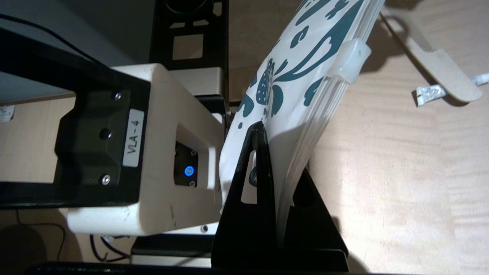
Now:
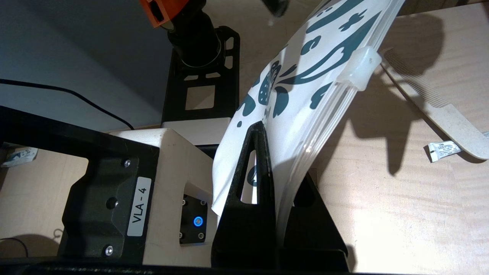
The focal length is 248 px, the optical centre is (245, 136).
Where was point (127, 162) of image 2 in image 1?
[118, 95]
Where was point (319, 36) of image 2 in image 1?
moved
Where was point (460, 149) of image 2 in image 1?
[445, 93]
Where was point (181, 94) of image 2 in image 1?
[167, 43]
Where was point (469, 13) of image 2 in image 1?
out of view
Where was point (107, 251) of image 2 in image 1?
[104, 180]
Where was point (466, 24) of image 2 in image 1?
out of view
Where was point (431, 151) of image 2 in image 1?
[418, 95]
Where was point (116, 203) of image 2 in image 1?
[109, 134]
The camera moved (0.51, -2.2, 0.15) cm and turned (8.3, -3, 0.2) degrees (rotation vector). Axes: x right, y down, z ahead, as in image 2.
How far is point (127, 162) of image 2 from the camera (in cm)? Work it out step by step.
Match in image 1: (118, 95)
Lens distortion: small
Without the rotation = (118, 95) rotated by (-8.3, 3, -0.2) degrees = (135, 132)
Shift in y = 132 − 162 = -30 px
Pixels from centre = 132 − 136 = -4 px
Depth = (focal length × move down − pixels from centre × move ahead) ÷ shift = (248 × (-2.2) − (-4) × 0.15) ÷ (-30) = (-545.6 − (-0.6)) ÷ (-30) = -545 ÷ (-30) = 18.2 cm
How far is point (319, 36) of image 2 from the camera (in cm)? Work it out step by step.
Match in image 1: it moved, so can't triangulate
Depth ≈ 10.8 cm
